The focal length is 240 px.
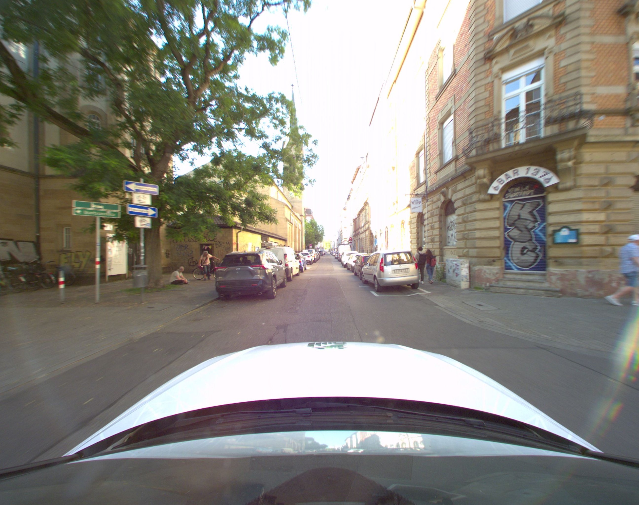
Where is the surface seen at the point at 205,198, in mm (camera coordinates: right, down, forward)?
(-4475, -1985, 9072)

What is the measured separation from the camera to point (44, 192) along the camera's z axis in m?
11.5

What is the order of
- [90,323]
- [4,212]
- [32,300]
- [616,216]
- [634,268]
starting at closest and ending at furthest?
[90,323] < [634,268] < [616,216] < [32,300] < [4,212]

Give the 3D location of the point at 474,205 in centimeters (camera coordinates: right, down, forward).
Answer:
(565, -168, 895)

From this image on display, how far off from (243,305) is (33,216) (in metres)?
12.3

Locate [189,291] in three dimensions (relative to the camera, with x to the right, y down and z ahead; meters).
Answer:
(-5.26, 1.56, 9.37)

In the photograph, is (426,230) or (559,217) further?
(426,230)

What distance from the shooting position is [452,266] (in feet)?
32.1

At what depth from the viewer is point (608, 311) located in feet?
18.4

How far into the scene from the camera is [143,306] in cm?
684

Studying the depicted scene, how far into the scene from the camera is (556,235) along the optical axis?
7381mm

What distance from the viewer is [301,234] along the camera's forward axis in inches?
2360

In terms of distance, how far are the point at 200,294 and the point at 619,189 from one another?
1368 cm

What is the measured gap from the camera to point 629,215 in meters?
7.25

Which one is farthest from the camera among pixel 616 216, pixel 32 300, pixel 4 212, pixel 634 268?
pixel 4 212

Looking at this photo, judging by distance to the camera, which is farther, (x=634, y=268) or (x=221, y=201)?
(x=221, y=201)

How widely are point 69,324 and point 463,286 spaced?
11689mm

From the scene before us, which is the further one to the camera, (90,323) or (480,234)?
(480,234)

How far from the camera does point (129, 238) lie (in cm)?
899

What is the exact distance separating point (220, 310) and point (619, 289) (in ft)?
34.0

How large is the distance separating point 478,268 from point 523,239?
5.42ft

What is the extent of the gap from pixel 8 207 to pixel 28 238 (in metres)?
1.46

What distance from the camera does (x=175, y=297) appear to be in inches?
322
